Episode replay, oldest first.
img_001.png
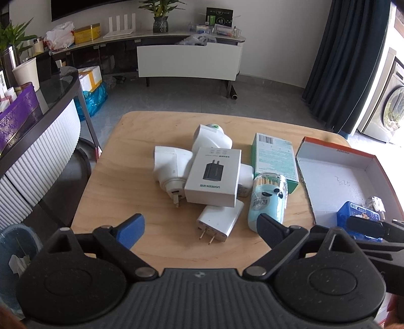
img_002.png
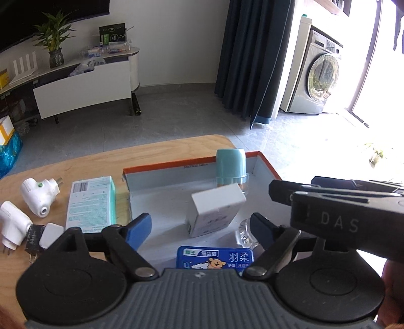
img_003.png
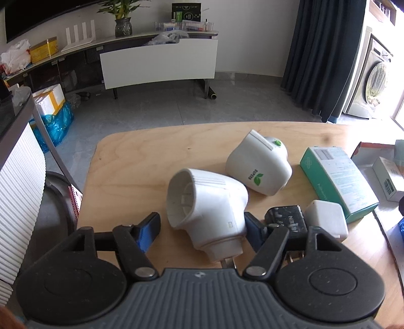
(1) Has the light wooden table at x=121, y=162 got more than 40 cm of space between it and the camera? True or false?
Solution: False
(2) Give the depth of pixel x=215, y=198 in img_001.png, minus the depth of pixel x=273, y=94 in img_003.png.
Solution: -112.8 cm
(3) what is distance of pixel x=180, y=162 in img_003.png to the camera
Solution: 22.2 cm
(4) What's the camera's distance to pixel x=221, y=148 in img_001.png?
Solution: 25.3 cm
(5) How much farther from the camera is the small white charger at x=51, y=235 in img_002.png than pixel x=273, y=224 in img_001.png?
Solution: 7.3 cm
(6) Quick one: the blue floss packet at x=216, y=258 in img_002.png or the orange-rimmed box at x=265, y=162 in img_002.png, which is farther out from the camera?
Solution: The orange-rimmed box
